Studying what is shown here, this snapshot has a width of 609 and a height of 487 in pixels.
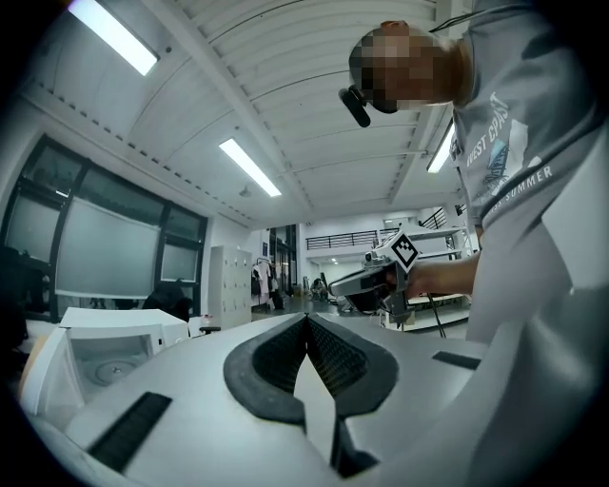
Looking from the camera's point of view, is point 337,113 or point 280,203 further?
point 280,203

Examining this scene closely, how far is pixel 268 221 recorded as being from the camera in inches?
155.37

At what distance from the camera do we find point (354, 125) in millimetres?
1435

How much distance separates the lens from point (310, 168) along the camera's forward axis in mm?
2192

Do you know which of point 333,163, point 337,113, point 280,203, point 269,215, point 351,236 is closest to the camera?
point 337,113

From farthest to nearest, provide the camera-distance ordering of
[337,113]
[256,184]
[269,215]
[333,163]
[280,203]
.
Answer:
[269,215] → [280,203] → [256,184] → [333,163] → [337,113]

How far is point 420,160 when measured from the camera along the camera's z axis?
1826mm

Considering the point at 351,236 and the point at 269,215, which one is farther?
the point at 351,236

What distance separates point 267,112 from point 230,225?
9.130ft

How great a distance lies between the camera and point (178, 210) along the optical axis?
239.3 cm

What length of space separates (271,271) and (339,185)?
3.159 metres

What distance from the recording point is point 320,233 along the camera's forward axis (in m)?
5.639

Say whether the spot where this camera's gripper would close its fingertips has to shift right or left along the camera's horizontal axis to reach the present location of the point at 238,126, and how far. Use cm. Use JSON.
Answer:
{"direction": "left", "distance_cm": 82.1}

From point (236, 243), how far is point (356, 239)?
13.717 ft

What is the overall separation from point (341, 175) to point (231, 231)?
9.361 ft

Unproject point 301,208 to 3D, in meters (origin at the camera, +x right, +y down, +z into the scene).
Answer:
(-0.112, -0.915, 3.655)

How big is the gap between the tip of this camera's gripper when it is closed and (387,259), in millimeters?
211

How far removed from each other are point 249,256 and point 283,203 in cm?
151.4

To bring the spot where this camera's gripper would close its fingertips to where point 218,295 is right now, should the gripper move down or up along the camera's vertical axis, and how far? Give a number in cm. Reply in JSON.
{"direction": "down", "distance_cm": 91.6}

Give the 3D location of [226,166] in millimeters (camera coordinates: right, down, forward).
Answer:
(-1280, -1260, 2011)

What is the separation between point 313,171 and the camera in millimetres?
2314

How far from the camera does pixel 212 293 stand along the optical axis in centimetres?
243.0

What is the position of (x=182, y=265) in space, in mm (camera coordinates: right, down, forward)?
(-2478, 441, 2357)

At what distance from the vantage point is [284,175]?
2.104 metres

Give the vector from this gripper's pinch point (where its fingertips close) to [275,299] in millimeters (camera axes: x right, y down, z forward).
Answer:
(-944, 1673, 4160)

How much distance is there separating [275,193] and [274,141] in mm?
817

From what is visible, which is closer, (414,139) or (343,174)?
(414,139)
